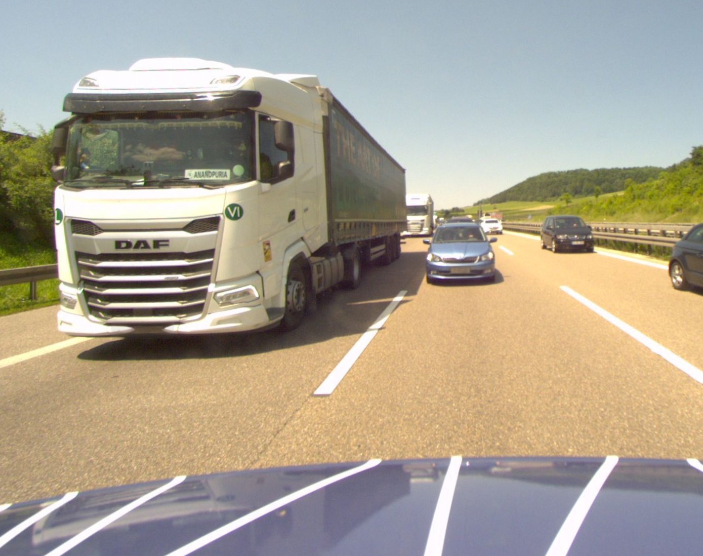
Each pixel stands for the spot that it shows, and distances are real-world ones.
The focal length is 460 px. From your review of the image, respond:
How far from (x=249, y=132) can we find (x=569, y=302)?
6.32 meters

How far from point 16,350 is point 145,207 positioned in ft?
11.7

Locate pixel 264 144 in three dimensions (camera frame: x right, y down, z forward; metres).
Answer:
(-1.09, -1.78, 6.38)

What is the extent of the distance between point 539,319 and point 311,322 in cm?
381

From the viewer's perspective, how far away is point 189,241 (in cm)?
564

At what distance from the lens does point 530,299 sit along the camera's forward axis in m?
8.96

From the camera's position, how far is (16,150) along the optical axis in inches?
725

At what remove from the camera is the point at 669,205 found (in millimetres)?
60369

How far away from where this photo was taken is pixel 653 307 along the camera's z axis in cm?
732

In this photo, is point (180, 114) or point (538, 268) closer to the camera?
point (180, 114)

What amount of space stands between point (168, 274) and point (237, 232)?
0.89 metres

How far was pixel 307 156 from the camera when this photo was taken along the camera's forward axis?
7518mm

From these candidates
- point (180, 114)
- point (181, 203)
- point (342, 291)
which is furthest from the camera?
point (342, 291)

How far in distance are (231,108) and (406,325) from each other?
3975 mm

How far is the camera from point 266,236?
614cm

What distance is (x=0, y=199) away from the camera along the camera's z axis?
15.6m

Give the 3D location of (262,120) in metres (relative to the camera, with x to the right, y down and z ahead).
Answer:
(-1.05, -1.98, 6.00)

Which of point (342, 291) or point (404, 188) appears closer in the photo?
point (342, 291)

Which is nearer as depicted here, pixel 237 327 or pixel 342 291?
pixel 237 327

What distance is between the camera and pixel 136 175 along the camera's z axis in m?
7.35

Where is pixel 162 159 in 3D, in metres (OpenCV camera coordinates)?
(-2.19, -1.47, 6.15)

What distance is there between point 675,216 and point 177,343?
225ft

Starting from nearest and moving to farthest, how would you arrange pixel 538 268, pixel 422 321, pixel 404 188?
pixel 422 321
pixel 538 268
pixel 404 188
